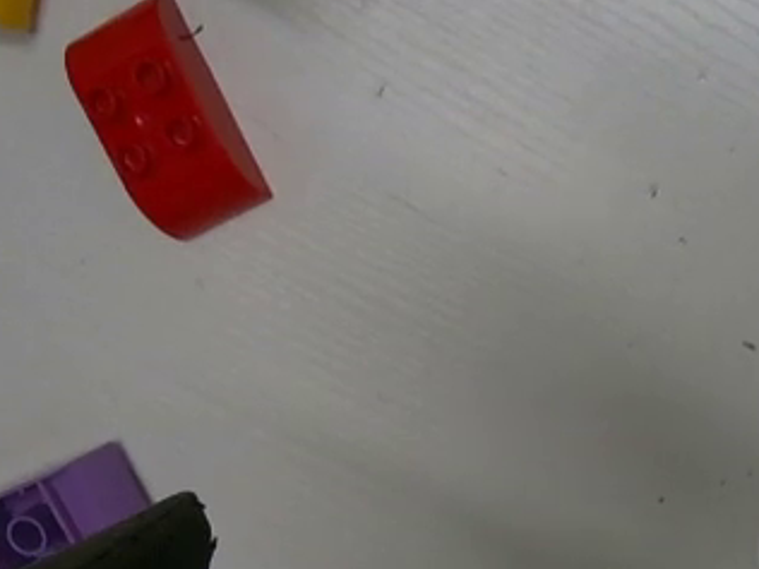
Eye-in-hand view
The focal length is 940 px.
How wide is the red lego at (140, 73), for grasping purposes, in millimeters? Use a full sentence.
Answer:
The breadth of the red lego at (140, 73) is about 35 mm.
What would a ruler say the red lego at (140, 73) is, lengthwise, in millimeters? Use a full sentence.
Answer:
The actual length of the red lego at (140, 73) is close to 59 mm.
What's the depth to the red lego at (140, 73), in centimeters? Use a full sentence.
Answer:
From where the picture was taken, the red lego at (140, 73) is about 25.1 cm away.
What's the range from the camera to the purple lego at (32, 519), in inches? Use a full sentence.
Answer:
In this image, the depth of the purple lego at (32, 519) is roughly 11.5 in.
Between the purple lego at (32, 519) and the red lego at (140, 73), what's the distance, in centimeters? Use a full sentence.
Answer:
distance from the purple lego at (32, 519) to the red lego at (140, 73) is roughly 14.0 cm
